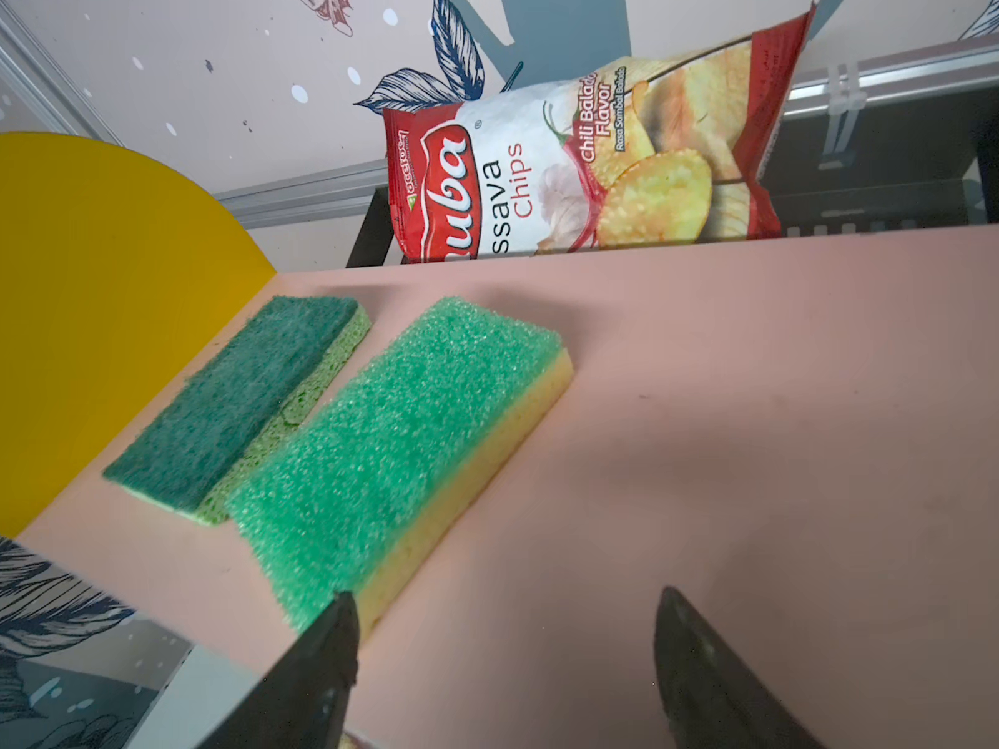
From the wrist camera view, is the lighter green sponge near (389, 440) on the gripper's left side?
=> yes
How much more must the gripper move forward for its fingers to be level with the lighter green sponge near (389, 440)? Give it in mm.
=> 60 mm forward.
